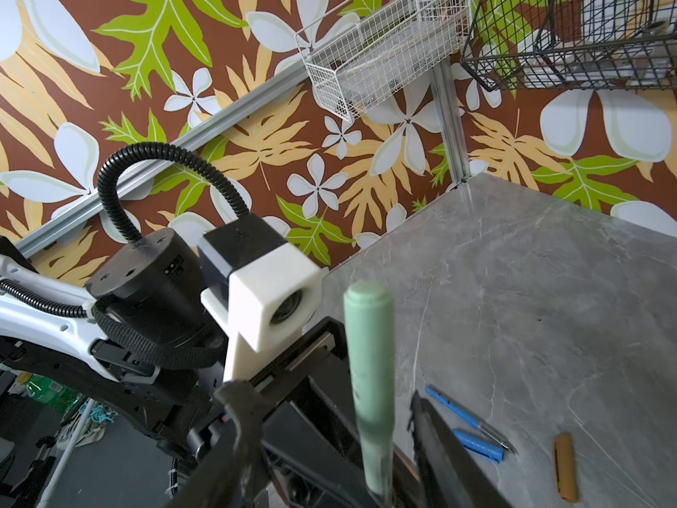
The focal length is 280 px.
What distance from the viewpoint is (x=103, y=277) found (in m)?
0.18

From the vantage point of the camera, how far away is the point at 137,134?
528 mm

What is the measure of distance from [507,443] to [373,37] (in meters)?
0.67

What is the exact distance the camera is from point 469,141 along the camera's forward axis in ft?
2.40

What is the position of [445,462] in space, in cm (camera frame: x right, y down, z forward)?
(2.6, 4.8, 7.1)

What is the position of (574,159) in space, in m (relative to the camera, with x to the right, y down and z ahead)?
(0.416, -0.156, 0.509)

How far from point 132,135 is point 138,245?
1.539 feet

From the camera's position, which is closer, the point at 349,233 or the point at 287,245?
the point at 287,245

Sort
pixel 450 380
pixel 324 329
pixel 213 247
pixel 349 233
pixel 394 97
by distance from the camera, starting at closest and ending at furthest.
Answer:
pixel 213 247, pixel 324 329, pixel 450 380, pixel 394 97, pixel 349 233

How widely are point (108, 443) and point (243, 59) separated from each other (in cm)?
83.6

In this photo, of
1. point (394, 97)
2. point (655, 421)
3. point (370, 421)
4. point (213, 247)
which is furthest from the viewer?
point (394, 97)

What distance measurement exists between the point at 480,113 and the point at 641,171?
1.027ft

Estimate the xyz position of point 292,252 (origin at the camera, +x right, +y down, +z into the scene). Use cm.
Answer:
(-1.9, -0.1, 11.8)

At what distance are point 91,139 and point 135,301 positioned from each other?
0.52 meters

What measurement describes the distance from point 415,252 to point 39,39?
0.74 m

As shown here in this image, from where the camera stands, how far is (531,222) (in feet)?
1.85

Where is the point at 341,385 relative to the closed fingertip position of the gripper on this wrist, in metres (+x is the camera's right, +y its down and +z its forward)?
(0.004, 0.015, 0.056)

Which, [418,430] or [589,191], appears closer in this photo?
[418,430]

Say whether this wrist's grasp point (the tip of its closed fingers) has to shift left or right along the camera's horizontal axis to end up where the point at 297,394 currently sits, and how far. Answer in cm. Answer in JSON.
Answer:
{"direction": "left", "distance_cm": 1.9}

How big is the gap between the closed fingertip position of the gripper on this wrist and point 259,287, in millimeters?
48

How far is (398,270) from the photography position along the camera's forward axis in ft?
2.09

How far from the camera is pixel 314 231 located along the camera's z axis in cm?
74.6

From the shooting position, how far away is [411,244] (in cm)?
67.6

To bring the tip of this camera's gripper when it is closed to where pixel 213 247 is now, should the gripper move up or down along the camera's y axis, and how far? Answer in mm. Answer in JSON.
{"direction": "up", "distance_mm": 52}

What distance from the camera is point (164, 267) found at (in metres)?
0.17

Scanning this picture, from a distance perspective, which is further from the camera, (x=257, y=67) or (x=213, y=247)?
(x=257, y=67)

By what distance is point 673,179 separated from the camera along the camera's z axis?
0.40m
